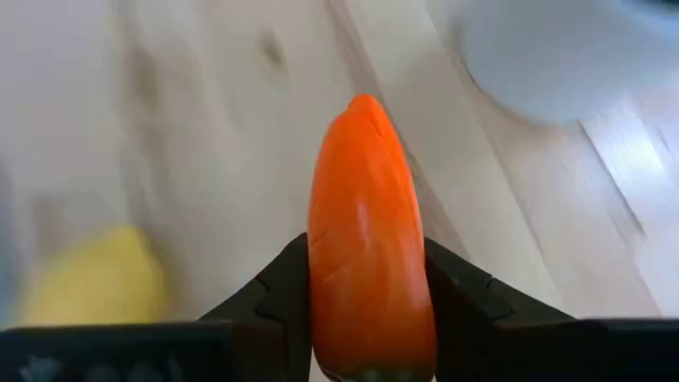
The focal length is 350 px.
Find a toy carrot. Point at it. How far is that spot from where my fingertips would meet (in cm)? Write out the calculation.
Where the fingertips would meet: at (372, 249), depth ~ 10.9 cm
Toy carrot: at (373, 330), depth ~ 6.9 cm
Ahead = object depth - fingertip depth = 6.9 - 10.9 = -4.0 cm
Right of the fingertips ~ -0.3 cm
Down from the fingertips ~ 0.9 cm
Total distance = sqrt(ahead**2 + right**2 + down**2) = sqrt((-4.0)**2 + (-0.3)**2 + 0.9**2) = 4.1 cm
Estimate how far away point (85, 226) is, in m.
0.15
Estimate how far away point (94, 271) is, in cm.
11.8
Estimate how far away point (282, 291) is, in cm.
7.0
